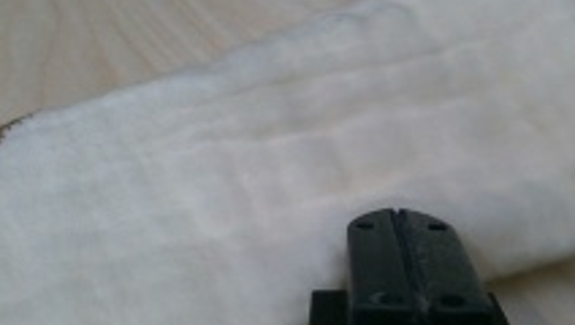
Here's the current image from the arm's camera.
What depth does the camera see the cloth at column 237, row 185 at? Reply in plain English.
Approximately 10.7 centimetres.
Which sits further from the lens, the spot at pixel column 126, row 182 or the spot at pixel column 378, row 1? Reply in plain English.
It's the spot at pixel column 378, row 1.
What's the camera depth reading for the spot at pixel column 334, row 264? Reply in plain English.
Roughly 9.7 centimetres from the viewpoint.
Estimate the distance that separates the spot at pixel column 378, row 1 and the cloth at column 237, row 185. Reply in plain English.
5.8 centimetres
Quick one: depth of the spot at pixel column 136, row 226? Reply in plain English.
Estimated at 10.1 centimetres.
